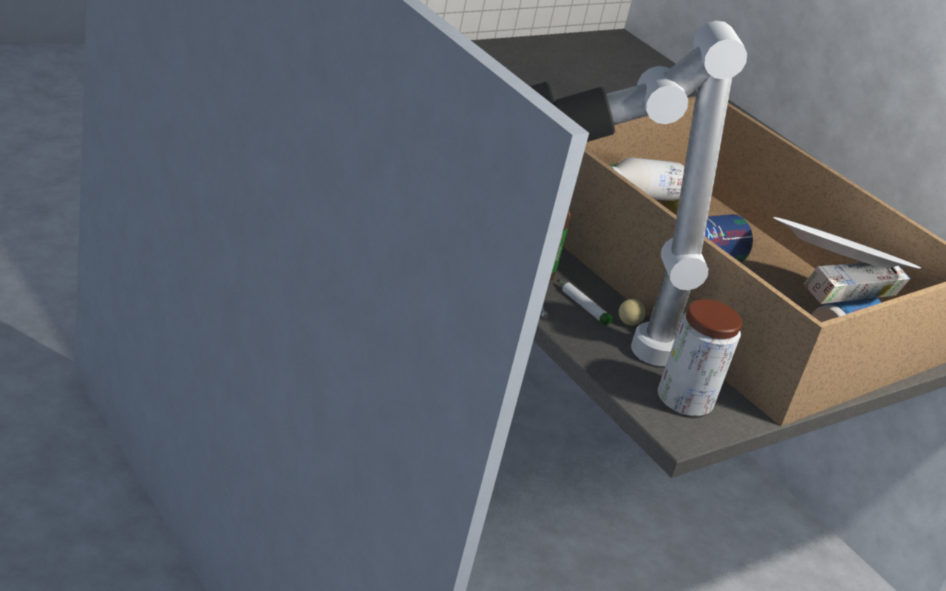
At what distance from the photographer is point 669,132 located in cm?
229.0

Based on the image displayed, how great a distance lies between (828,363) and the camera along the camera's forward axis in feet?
5.878

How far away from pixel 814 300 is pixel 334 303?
85.0 centimetres

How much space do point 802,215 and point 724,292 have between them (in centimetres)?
43.0

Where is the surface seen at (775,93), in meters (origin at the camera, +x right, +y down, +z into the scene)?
(0.614, -0.410, 2.651)

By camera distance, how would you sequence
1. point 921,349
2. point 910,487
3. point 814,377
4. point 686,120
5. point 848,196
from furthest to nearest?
point 910,487
point 686,120
point 848,196
point 921,349
point 814,377

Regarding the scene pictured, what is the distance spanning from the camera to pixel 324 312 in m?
1.711

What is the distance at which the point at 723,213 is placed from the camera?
2.312 meters

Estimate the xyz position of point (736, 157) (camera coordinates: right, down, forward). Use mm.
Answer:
(463, -242, 2296)

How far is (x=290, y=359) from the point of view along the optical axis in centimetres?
182.4

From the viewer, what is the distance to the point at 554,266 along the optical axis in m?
2.000

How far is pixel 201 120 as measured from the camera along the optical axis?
1.936m

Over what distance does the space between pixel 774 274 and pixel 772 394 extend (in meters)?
0.398

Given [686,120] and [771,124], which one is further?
[771,124]

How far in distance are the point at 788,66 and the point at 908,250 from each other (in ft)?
2.241

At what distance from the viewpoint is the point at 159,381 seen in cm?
228.0

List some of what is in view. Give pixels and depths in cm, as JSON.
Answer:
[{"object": "plate", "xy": [843, 248], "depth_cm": 188.8}, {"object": "jar", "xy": [700, 357], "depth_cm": 173.4}]
